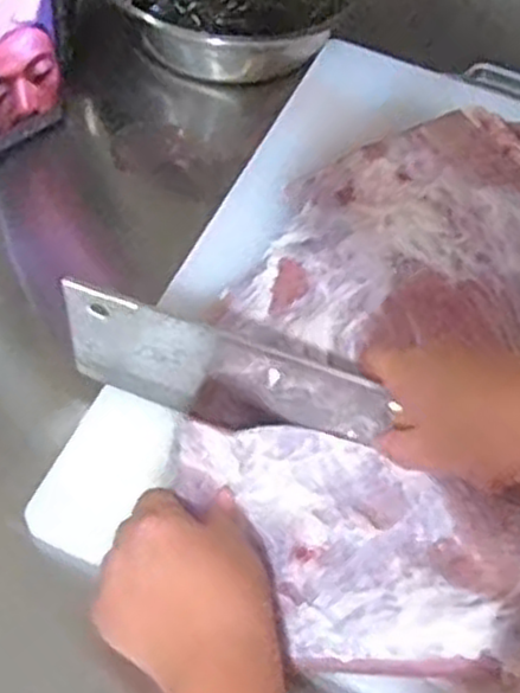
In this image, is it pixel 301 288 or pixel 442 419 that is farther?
pixel 301 288

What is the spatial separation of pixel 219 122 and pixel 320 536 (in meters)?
0.436

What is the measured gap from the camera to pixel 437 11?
93.2 cm

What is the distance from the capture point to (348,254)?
531mm

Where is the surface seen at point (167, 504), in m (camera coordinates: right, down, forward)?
(-0.046, 0.078, 0.428)

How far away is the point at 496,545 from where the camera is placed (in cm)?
44.7

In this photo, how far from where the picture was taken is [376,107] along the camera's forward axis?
27.22 inches

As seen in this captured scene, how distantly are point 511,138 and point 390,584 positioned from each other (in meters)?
0.297

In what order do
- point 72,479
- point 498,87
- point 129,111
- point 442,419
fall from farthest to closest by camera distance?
1. point 129,111
2. point 498,87
3. point 72,479
4. point 442,419

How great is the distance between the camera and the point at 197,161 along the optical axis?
2.597 ft

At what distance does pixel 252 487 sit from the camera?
1.521ft

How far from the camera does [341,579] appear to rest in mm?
438

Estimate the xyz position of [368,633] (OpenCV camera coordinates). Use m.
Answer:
(0.052, 0.139, 0.423)

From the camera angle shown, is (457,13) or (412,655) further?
(457,13)

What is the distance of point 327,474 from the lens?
464 millimetres

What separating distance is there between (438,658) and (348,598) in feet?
0.164

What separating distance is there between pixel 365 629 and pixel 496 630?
0.063 meters

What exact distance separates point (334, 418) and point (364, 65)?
13.59 inches

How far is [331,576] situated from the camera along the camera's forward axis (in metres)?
0.439

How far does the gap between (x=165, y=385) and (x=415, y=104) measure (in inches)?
13.39

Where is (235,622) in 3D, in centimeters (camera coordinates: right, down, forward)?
(-1.1, 11.9, 37.3)

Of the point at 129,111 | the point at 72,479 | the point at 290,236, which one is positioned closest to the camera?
the point at 72,479

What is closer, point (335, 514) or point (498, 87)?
point (335, 514)
